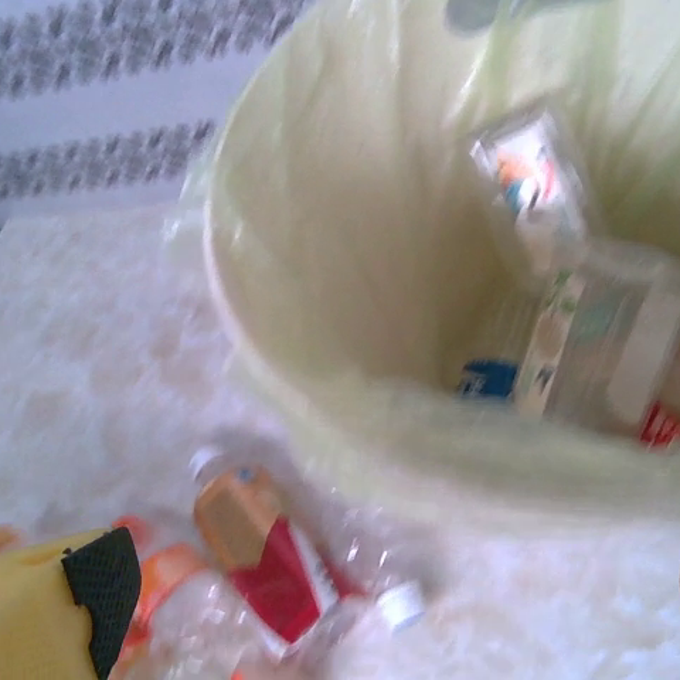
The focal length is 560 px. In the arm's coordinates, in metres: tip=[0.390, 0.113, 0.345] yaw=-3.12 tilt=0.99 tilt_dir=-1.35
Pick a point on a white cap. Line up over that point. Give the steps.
White cap: at (401, 605)
Where the gripper would land: (552, 629)
Gap right in the image ≈ -0.093 m
Gap up in the image ≈ 0.015 m
Image right, in the arm's axes = (cos(yaw), sin(yaw)) = (cos(-3.12), sin(-3.12)) = (-1.000, -0.022)
Image up, in the arm's axes = (-sin(yaw), cos(yaw)) = (0.022, -1.000)
Move = gap right · image right + gap up · image up = -0.093 · (-1.000, -0.022) + 0.015 · (0.022, -1.000) = (0.093, -0.013) m
Target = tip + move = (0.390, 0.113) + (0.093, -0.013) = (0.483, 0.100) m
Distance to move = √(0.093² + (-0.013)²) = 0.094 m
Lined up already (within 0.02 m)? 0.094 ≥ 0.02, so no
